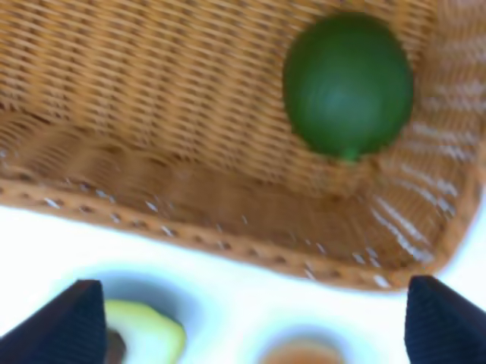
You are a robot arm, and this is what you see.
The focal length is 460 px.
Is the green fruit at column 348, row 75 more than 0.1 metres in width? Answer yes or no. no
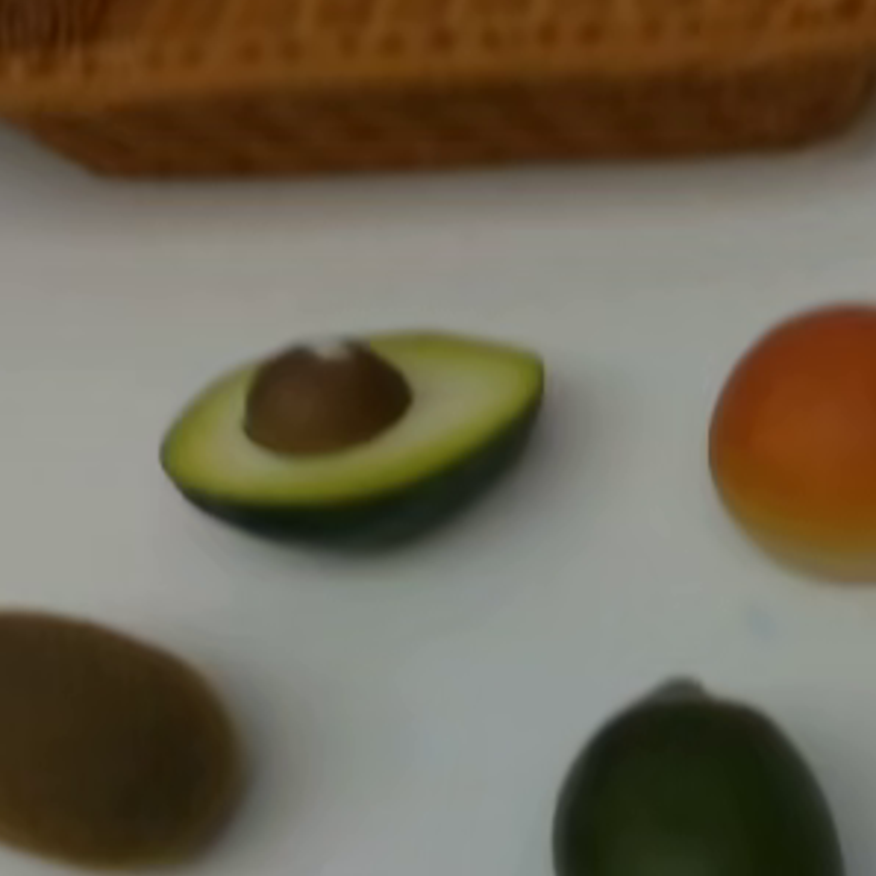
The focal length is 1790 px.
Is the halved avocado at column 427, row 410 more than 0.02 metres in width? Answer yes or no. yes
